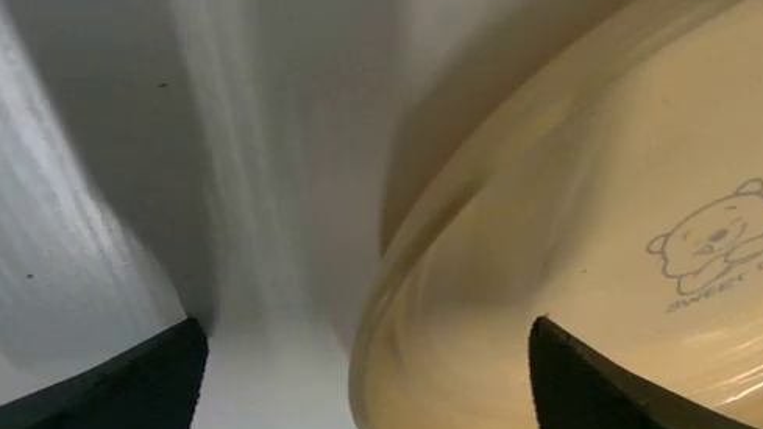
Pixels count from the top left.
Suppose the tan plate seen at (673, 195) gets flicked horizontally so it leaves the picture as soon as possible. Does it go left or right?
right
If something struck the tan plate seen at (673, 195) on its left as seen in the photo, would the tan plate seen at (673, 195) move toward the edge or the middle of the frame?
the edge
